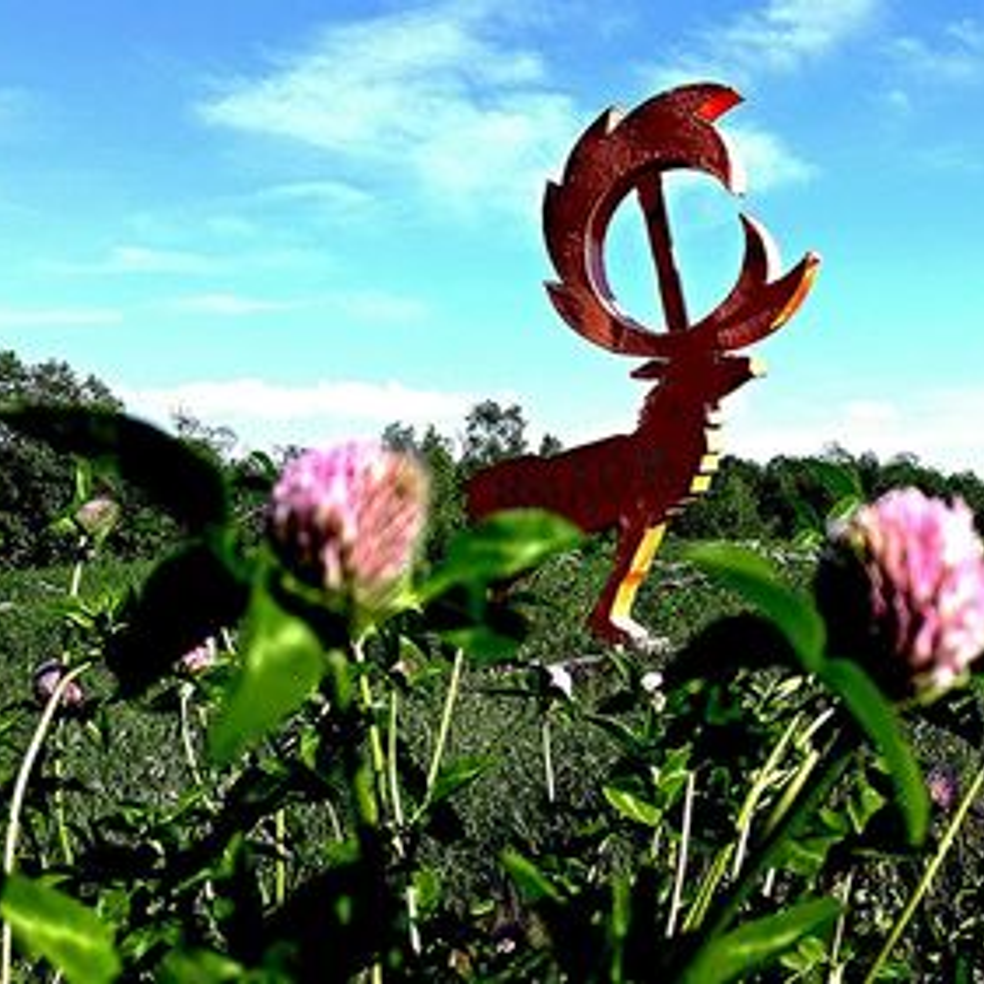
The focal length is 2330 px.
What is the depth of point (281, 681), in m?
0.283
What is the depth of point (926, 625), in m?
0.292
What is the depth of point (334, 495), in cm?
29.0
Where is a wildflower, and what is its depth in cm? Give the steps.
Location: (908, 593)
Edges: (891, 492), (929, 698)
Size in the image = sqrt((929 - 891)^2 + (698 - 492)^2) = 209 px
Actual size: about 2.6 cm
Distance = focal length * actual size / size in the image = 2330 * 2.6 / 209 = 29.0 cm
